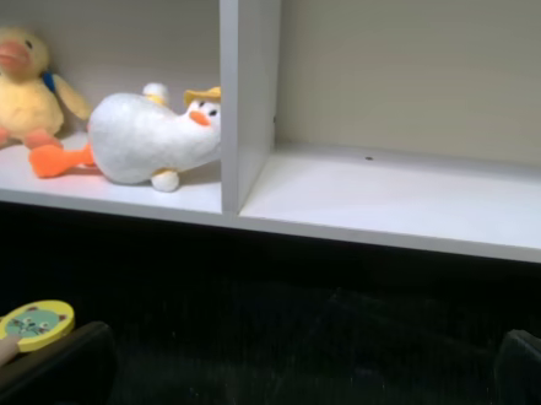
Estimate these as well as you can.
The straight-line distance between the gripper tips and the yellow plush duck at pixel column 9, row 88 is forty-three centimetres.
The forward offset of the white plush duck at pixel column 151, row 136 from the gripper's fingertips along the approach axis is twenty-three centimetres.
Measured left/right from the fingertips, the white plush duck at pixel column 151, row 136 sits thirteen centimetres left.
